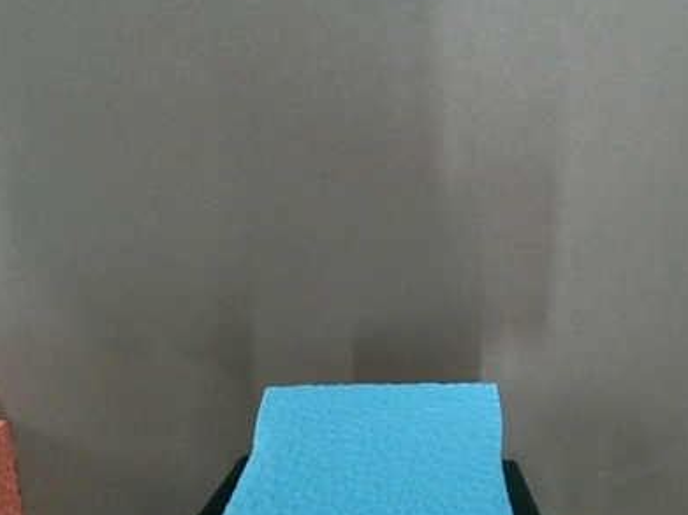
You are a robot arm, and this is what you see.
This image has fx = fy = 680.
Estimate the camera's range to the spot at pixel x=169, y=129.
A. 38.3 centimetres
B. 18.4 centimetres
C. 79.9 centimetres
B
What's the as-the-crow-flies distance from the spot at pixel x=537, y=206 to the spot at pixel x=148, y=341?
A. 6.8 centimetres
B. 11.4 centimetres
B
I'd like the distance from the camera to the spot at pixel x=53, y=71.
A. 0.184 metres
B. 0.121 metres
A
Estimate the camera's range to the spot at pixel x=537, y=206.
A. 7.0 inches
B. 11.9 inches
A
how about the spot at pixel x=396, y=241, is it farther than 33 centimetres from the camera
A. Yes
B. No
B
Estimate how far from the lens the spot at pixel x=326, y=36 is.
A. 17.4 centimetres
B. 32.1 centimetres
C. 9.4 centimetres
A
